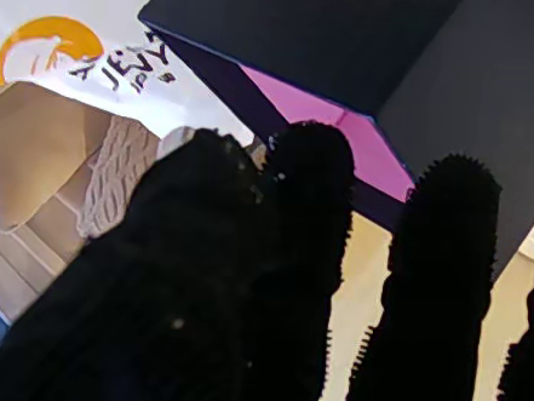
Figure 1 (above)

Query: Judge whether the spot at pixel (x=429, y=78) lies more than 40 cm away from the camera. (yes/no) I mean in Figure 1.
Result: no
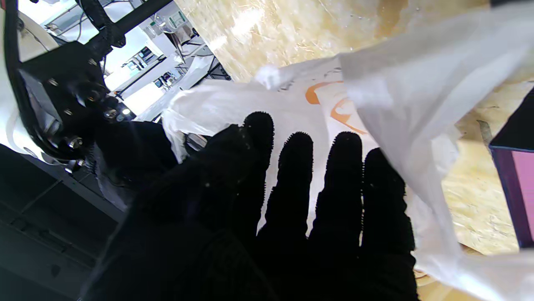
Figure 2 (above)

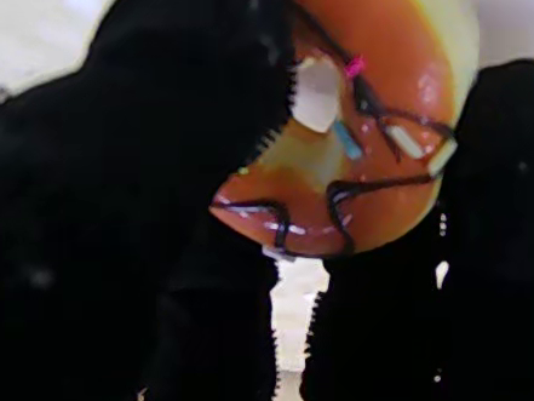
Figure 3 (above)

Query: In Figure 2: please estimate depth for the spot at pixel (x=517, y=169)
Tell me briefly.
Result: Close to 14.9 cm.
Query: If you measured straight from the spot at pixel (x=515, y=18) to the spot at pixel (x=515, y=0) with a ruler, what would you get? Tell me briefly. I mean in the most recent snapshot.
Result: 0.5 cm or so.
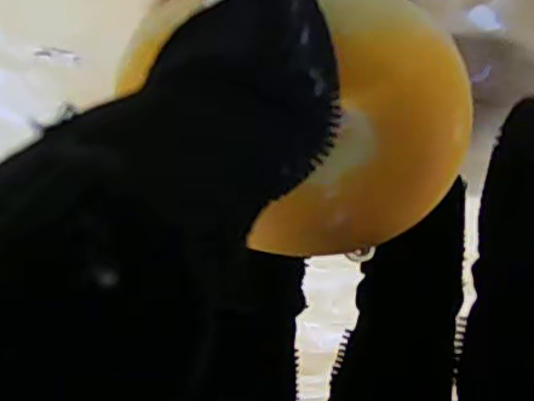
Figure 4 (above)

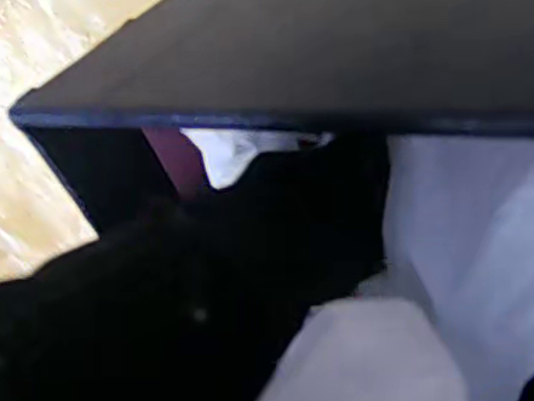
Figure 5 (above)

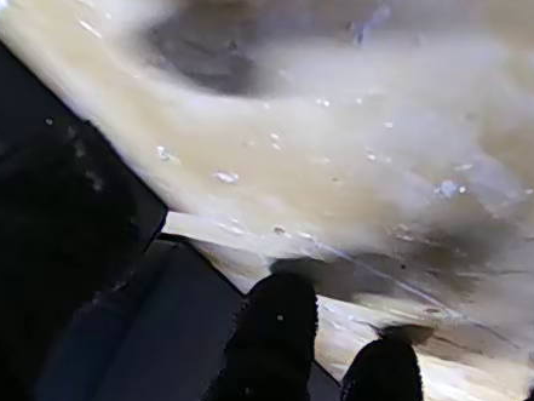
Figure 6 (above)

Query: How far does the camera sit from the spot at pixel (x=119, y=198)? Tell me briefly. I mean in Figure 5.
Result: I'd estimate 10.9 cm.
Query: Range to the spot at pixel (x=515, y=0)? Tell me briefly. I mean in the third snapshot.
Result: I'd say 10.5 cm.
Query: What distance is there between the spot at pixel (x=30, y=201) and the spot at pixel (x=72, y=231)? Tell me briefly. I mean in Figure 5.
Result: About 2.6 cm apart.
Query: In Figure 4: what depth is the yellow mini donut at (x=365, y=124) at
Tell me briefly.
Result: Around 10.4 cm.
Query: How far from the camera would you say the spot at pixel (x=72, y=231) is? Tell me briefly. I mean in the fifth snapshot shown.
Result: Approximately 33.0 cm.
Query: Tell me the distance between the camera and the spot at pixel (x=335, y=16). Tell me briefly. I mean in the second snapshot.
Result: It's roughly 25.7 cm from the lens.
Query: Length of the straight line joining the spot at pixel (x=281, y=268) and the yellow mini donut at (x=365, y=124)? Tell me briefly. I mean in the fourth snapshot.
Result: roughly 3.7 cm
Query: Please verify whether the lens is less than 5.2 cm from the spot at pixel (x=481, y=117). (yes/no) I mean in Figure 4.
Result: no
